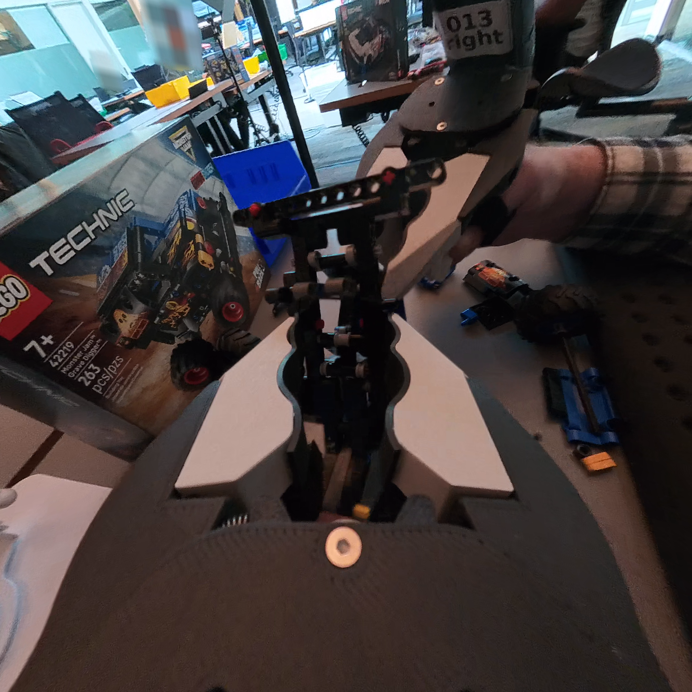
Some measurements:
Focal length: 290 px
How far into the scene is the spot at pixel (x=304, y=611), counting from the camera in centimetres? A rough figure will do.
=> roughly 4 cm
How far does the black T-shaped brick assembly at (x=337, y=209) lie from the point of view of this shot in centimetres? A rough figure will do.
=> roughly 11 cm
Estimate depth: the toy truck box at (x=112, y=280). (Unit: centimetres) A rough figure will do.
=> roughly 20 cm
Give me the range from the camera to the axle at (x=579, y=376). (Unit: centimetres) A rough figure will do.
=> roughly 20 cm
If I'm looking through this camera, how far away is the spot at pixel (x=233, y=468) in centimetres? A rough figure will do.
=> roughly 7 cm
Please report how much more distance separates the camera from the spot at pixel (x=505, y=98) than from the spot at pixel (x=440, y=572). (Unit: centimetres) A rough figure will do.
=> roughly 11 cm
Give the depth of the spot at pixel (x=307, y=11) relative to the camera. (Unit: centimetres) A rough figure will do.
=> roughly 431 cm
